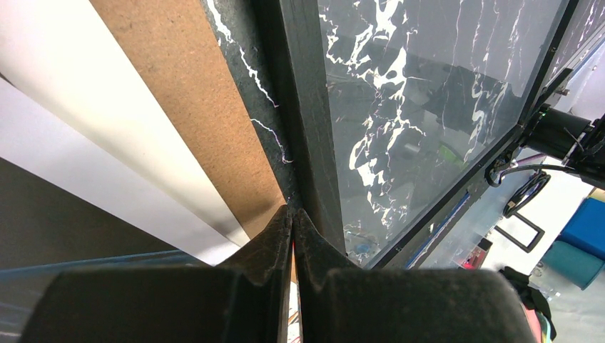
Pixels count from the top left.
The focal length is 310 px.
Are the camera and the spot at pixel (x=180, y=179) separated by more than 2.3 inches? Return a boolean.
true
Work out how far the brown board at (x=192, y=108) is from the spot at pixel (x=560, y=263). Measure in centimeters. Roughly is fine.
287
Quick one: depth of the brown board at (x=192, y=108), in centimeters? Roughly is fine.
10
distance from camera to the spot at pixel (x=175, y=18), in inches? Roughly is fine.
3
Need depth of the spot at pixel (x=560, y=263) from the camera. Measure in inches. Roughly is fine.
85
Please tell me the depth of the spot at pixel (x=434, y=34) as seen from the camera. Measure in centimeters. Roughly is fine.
18
